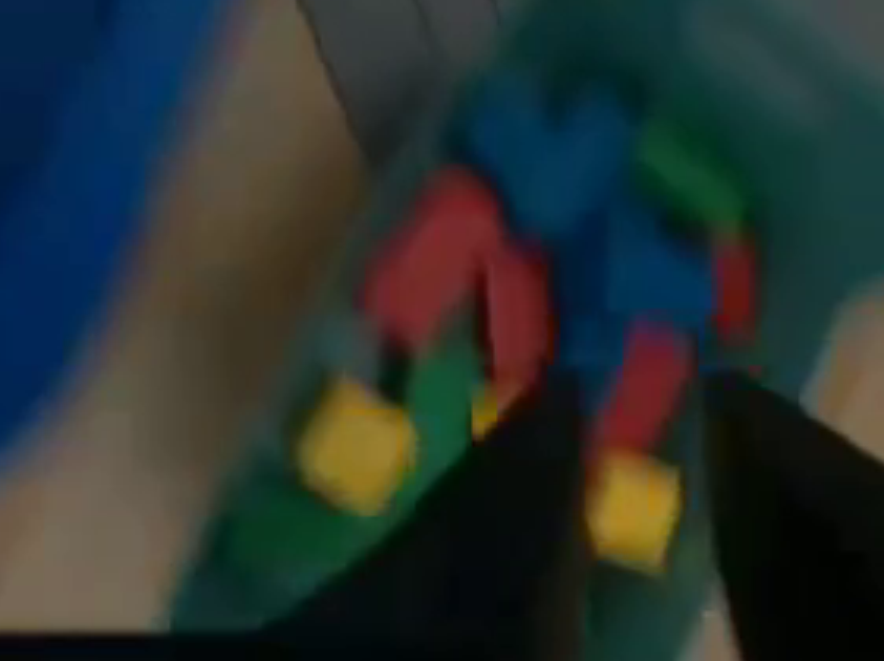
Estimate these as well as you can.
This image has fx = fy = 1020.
lens-to-small square yellow block located at x=353, y=448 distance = 35.5 centimeters
gripper opening for the small square yellow block located at x=353, y=448 = 3.9 centimeters
